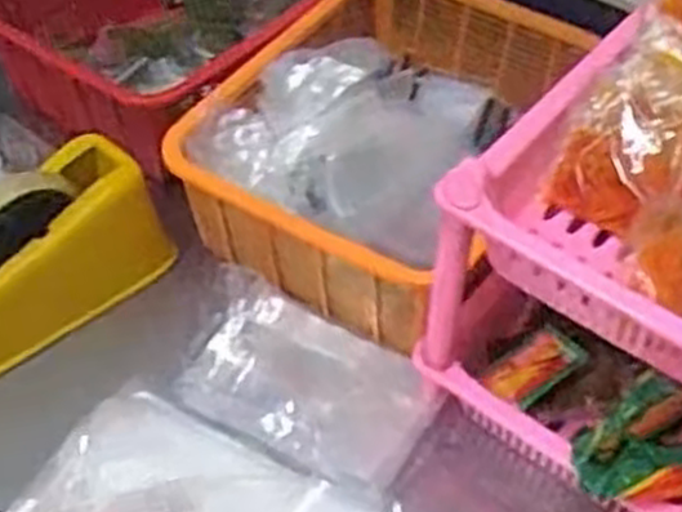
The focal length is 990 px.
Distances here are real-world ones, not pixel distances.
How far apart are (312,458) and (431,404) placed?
8.0 cm

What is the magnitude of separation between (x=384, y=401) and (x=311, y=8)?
0.328m

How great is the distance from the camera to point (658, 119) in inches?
22.12

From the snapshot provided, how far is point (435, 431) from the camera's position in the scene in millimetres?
618

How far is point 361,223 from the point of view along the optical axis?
0.701m

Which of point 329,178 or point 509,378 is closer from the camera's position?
point 509,378

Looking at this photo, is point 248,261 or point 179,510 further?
point 248,261

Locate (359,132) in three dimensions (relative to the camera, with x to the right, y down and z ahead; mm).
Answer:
(13, -90, 706)

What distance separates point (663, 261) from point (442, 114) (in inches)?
11.27

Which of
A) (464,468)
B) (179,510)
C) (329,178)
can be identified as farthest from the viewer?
(329,178)

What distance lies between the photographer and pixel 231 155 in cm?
65.3

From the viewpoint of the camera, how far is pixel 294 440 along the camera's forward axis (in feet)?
1.989

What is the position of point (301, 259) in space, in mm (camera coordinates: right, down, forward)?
(-26, 2, 645)

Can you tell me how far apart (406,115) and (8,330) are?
312 mm

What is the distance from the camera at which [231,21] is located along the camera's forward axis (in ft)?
3.015

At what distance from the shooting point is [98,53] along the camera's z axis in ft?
2.941

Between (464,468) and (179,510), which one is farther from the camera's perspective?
(464,468)

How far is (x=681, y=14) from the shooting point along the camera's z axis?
0.591 m

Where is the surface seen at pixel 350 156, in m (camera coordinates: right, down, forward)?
(0.007, -0.072, 0.706)

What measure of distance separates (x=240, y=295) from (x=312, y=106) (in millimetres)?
145

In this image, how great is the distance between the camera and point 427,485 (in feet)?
2.009

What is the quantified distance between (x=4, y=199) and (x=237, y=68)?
188 millimetres

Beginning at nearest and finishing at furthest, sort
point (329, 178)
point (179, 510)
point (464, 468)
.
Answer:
point (179, 510), point (464, 468), point (329, 178)
